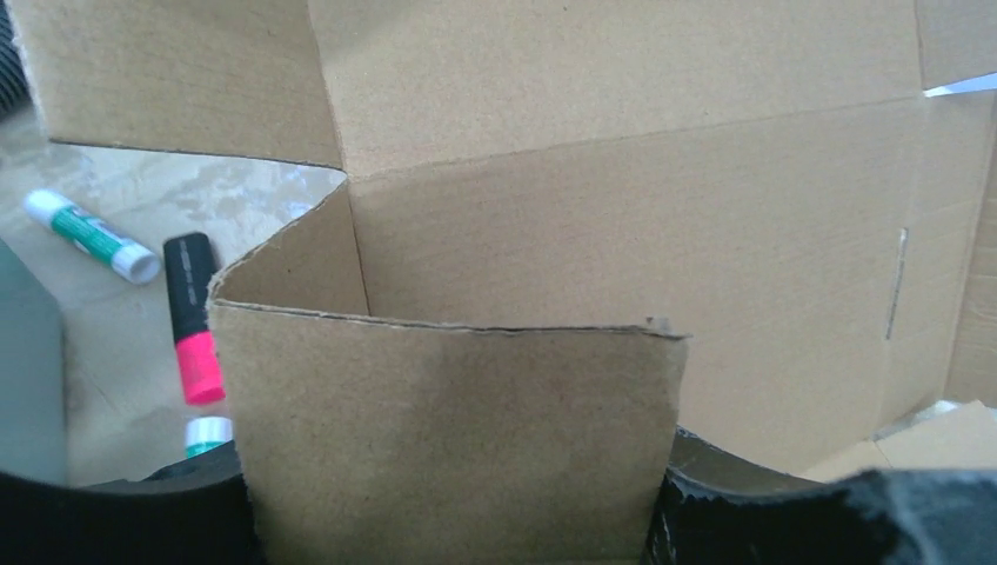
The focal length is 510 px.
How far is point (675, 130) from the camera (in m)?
0.169
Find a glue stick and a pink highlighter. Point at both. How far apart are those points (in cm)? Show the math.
Glue stick: pixel (53, 211), depth ~ 28.5 cm
Pink highlighter: pixel (188, 256), depth ~ 28.4 cm
Gap across the image ~ 8.2 cm
Depth gap = 28.5 - 28.4 = 0.1 cm
Straight-line distance = sqrt(gap across the image**2 + depth gap**2) = sqrt(8.2**2 + 0.1**2) = 8.2 cm
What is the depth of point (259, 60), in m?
0.111
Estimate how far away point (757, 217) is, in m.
0.197
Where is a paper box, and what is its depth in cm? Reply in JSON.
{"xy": [621, 161], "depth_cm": 16.1}
